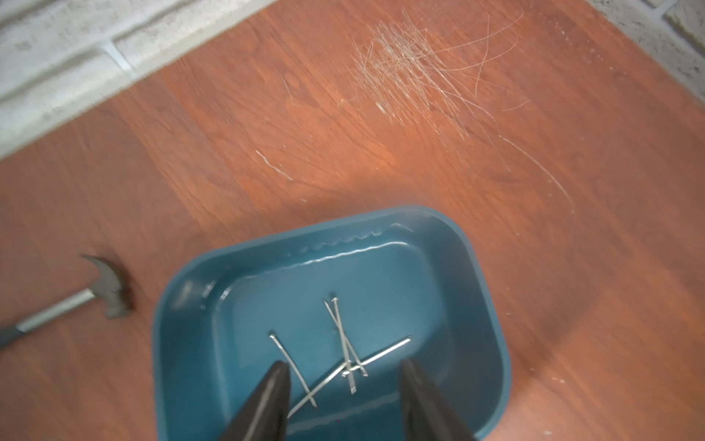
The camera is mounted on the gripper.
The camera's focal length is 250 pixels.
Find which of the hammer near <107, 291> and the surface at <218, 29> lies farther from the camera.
surface at <218, 29>
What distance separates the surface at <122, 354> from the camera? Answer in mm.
232
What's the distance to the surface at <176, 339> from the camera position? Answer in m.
0.187
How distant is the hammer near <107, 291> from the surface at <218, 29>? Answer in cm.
31.5
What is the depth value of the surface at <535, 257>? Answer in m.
0.267
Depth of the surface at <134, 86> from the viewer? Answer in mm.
299
